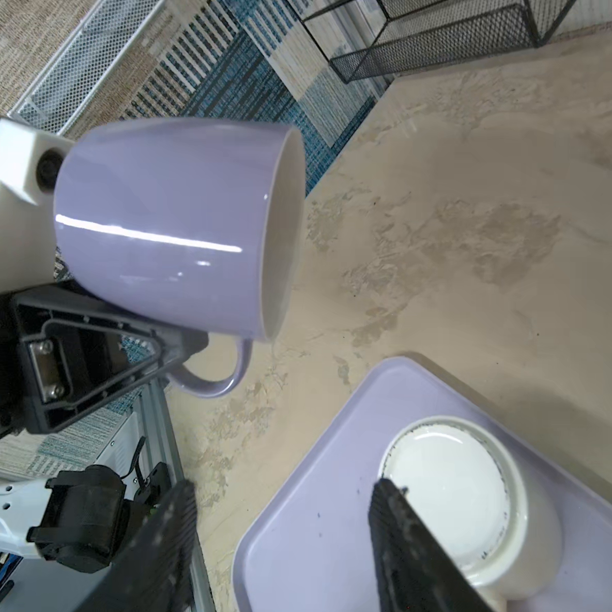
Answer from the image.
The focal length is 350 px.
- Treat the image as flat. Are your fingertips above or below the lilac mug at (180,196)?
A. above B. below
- B
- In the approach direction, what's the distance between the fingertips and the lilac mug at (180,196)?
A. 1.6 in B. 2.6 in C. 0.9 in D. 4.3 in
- B
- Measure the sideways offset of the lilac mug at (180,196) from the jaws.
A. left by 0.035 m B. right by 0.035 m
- A
